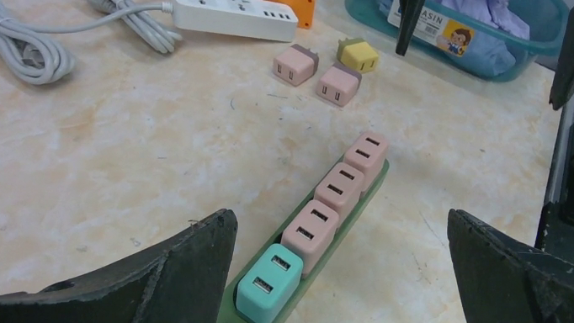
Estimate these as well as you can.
Scanning upward from the bottom edge of the image, which of the teal plug or the white power strip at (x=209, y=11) do you hit first?
A. the teal plug
B. the white power strip
=> A
If depth keying removed only the more distant of the white power strip and the teal plug, would the teal plug stay in the picture?
A. yes
B. no
=> A
With a depth crop keeping only points closer than some threshold, which of the white power strip or the teal plug could be kept while the other is removed?
A. the white power strip
B. the teal plug
=> B
To approach the teal plug from its side facing toward the gripper, should you come in from the right or left, in the camera's view?
A. left
B. right
=> B
